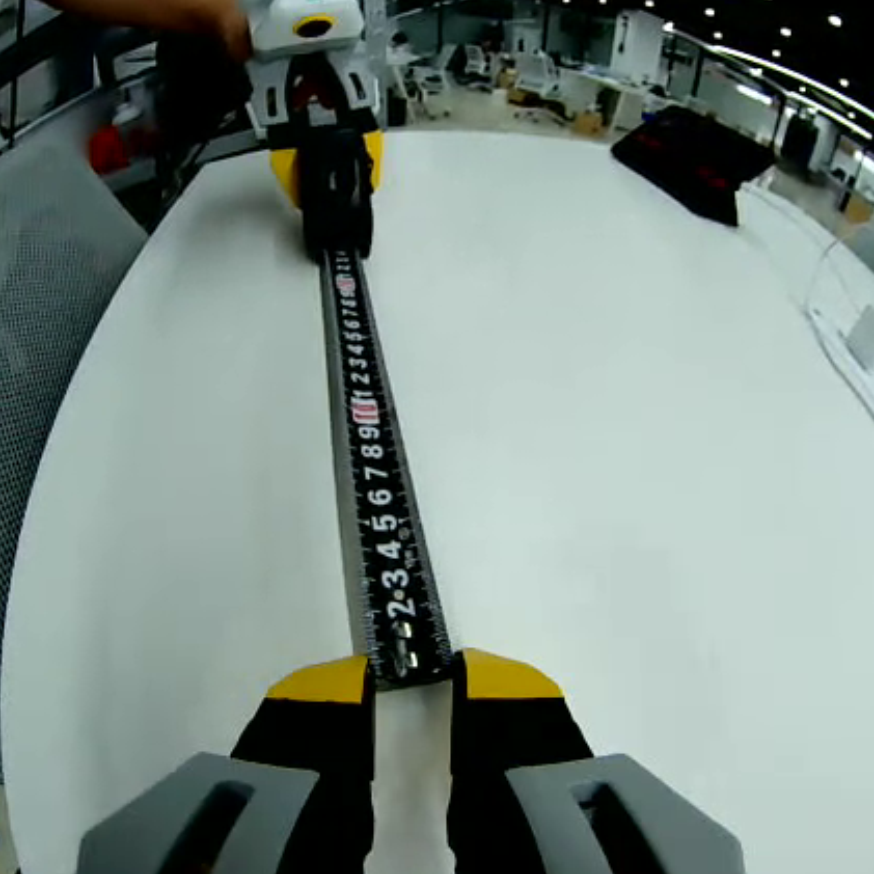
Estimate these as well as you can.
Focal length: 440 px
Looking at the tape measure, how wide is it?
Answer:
2.6 centimetres.
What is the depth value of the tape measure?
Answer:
13.6 centimetres.
